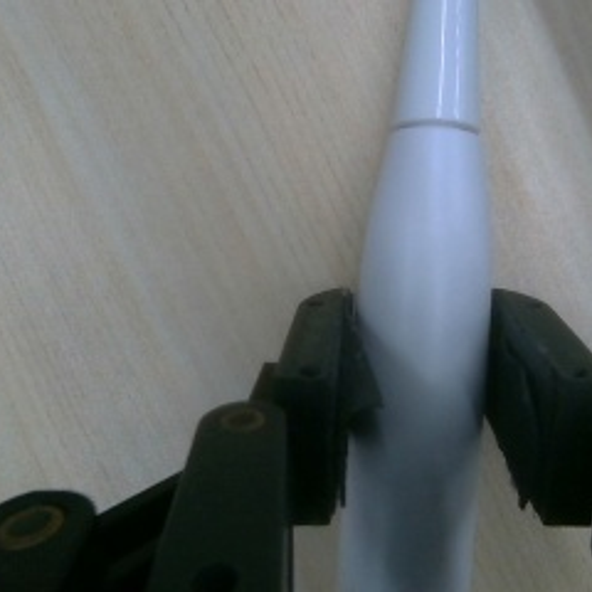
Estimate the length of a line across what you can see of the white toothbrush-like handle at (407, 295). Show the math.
True size: about 2.1 cm
Edge pixels: (358, 292), (488, 301)
Size in the image = sqrt((488 - 358)^2 + (301 - 292)^2) = 130 px
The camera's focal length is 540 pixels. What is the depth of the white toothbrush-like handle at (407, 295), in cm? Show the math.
Depth = focal length * true size / size in the image = 540 * 2.1 / 130 = 8.7 cm
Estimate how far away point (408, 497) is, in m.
0.086
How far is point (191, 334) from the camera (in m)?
0.110
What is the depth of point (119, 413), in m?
0.112
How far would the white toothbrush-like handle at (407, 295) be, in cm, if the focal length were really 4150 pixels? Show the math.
Depth = focal length * true size / size in the image = 4150 * 2.1 / 130 = 67.0 cm
